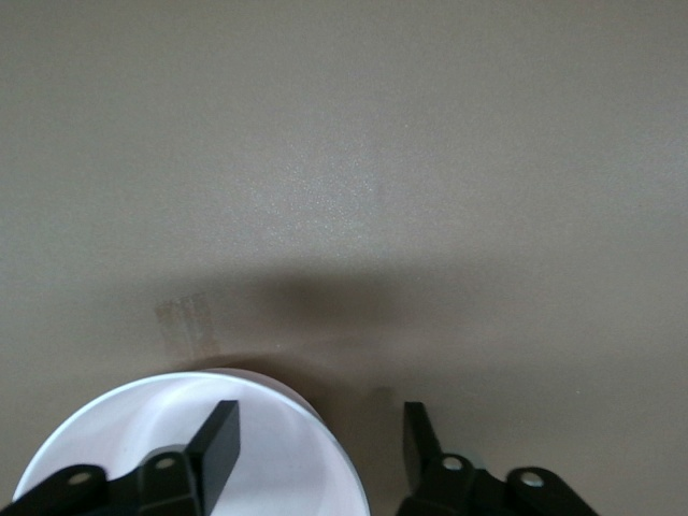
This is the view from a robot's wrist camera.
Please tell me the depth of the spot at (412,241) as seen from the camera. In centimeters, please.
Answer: 18.1 cm
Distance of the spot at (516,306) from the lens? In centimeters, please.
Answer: 18.4 cm
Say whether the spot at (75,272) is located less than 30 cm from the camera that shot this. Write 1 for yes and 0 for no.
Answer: 1
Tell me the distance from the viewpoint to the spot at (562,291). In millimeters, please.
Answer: 185 mm
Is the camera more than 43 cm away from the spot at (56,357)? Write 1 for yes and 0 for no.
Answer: 0
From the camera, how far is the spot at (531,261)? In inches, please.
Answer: 7.2 in
